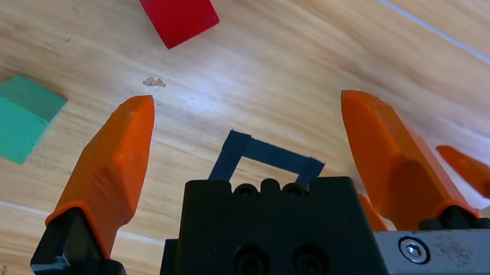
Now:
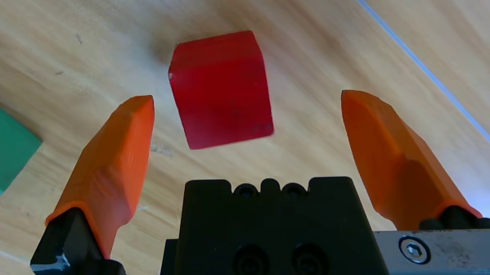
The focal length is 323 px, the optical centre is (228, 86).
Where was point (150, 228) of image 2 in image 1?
[168, 158]
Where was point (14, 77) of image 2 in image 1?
[37, 52]
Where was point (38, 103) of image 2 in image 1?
[58, 69]
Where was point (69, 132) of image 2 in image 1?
[85, 87]
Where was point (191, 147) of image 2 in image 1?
[168, 46]
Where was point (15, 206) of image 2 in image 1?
[59, 167]
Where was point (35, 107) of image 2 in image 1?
[56, 73]
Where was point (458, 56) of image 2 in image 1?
out of view
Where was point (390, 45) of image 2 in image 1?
out of view
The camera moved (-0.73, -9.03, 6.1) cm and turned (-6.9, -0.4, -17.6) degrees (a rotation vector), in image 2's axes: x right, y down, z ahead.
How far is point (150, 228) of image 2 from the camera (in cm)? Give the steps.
Match in image 1: (168, 158)
Lens distortion: small
With the camera's turn undone = (168, 158) rotated by (6.9, 0.4, 17.6) degrees = (158, 98)
Disparity in y = 98 − 228 = -130 px
Pixels from centre = 98 − 86 = 12 px
Depth = (focal length × move down − pixels from centre × move ahead) ÷ disparity = (323 × (-9.03) − 12 × 6.1) ÷ (-130) = (-2916.69 − 73.2) ÷ (-130) = -2989.89 ÷ (-130) = 23.0 cm
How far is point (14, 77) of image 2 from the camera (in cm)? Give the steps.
Match in image 1: (37, 52)
Lens distortion: small
With the camera's turn undone = (37, 52) rotated by (6.9, 0.4, 17.6) degrees = (60, -45)
Disparity in y = -45 − 77 = -122 px
Pixels from centre = -45 − 86 = -131 px
Depth = (focal length × move down − pixels from centre × move ahead) ÷ disparity = (323 × (-9.03) − (-131) × 6.1) ÷ (-122) = (-2916.69 − (-799.1)) ÷ (-122) = -2117.59 ÷ (-122) = 17.4 cm
